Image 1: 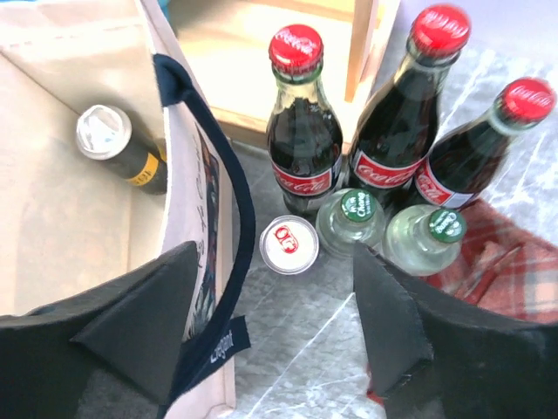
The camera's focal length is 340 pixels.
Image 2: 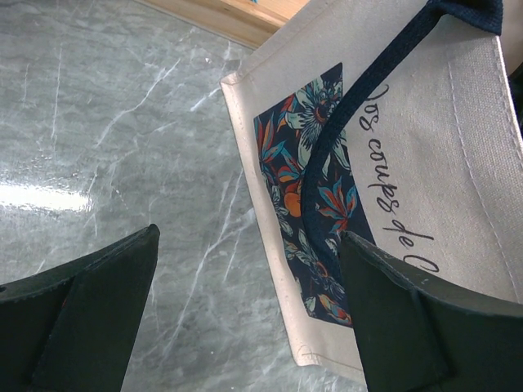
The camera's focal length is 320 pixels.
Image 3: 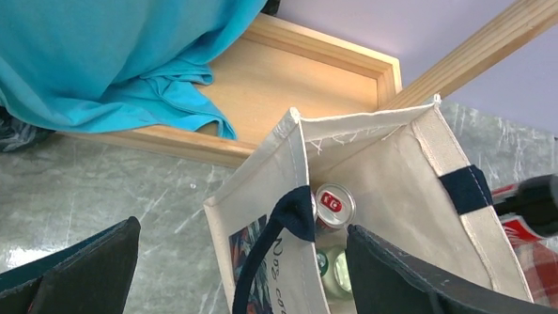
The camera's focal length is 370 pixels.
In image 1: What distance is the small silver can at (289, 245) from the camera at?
29.7cm
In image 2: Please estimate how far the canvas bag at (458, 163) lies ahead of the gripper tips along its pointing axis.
3.8cm
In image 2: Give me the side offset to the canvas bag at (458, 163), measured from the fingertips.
right by 10.8cm
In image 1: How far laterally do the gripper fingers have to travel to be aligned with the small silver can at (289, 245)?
right by 0.8cm
